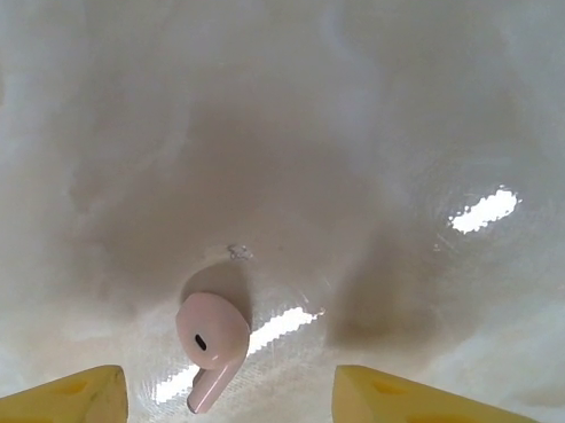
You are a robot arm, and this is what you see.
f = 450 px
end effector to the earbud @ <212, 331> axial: 8 millimeters
